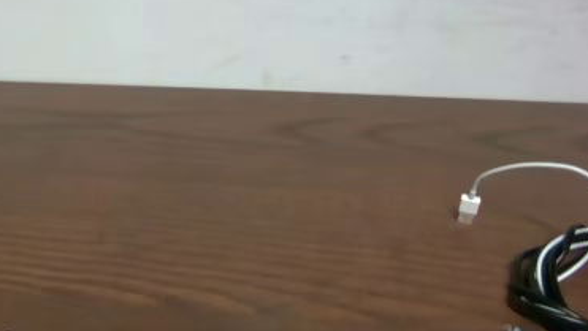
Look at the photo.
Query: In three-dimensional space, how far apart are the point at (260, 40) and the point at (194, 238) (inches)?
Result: That's roughly 11.5in.
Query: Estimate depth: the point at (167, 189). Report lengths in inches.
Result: It's 17.0in away.
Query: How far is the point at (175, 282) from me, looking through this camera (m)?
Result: Around 0.338m.
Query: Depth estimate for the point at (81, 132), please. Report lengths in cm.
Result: Roughly 51.3cm.
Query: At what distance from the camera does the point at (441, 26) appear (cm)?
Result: Roughly 57.8cm from the viewpoint.
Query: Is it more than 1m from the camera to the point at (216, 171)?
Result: No.
